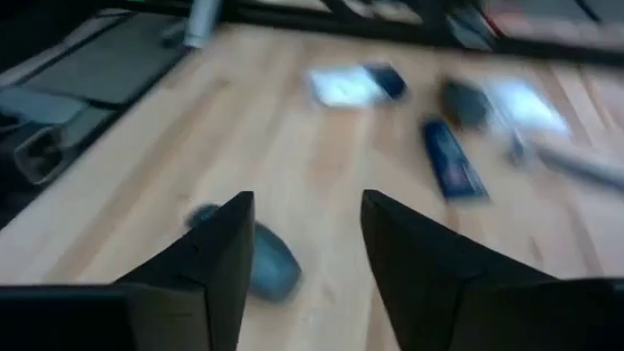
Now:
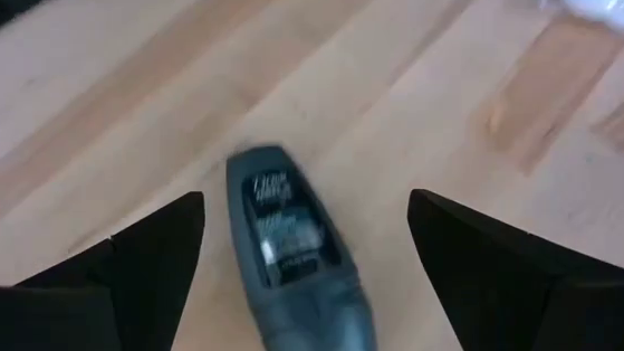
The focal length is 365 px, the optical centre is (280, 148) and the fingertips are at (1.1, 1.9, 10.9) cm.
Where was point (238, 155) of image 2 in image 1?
[196, 209]
